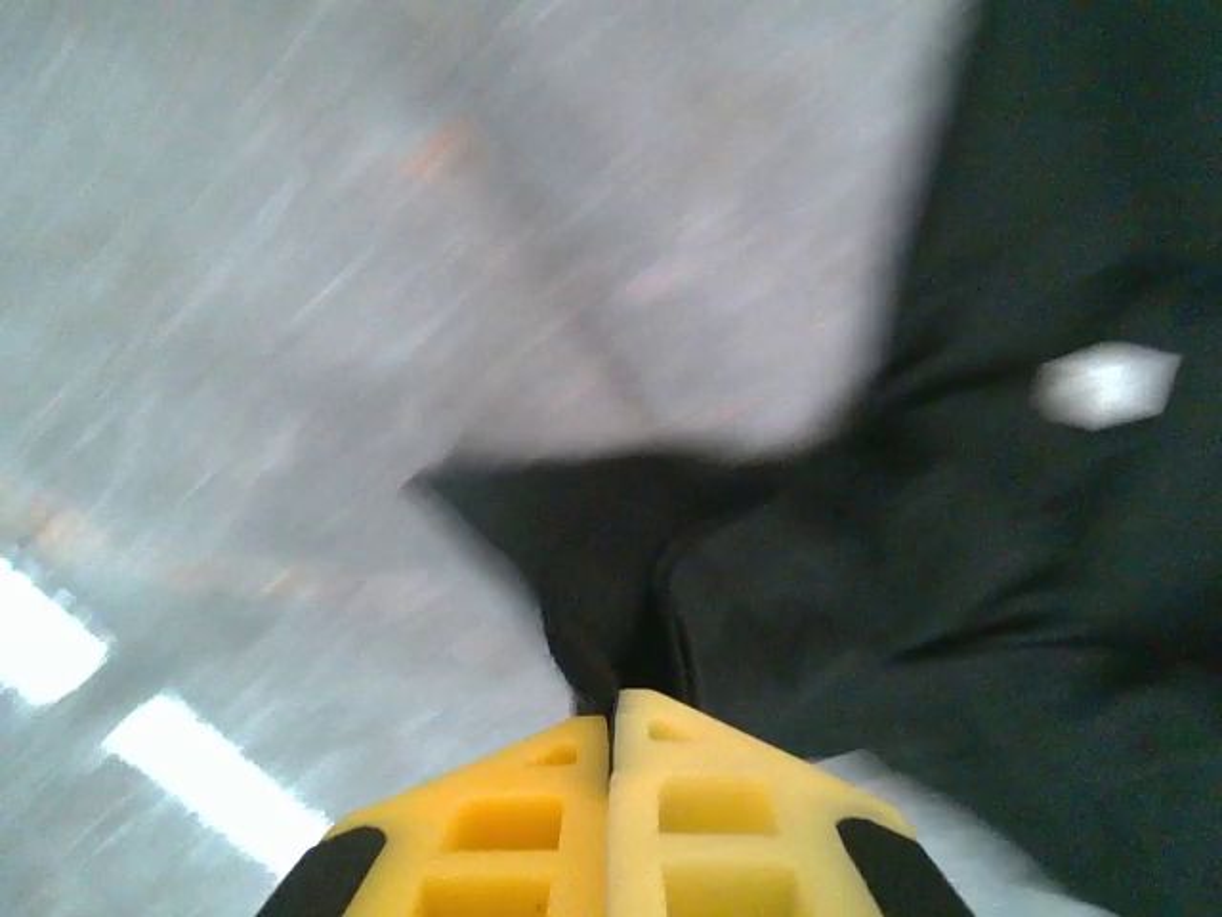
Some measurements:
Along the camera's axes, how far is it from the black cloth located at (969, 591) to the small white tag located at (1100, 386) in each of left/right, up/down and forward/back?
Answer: 5.5cm to the right, 7.4cm up, 1.1cm forward
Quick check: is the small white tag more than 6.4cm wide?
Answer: no
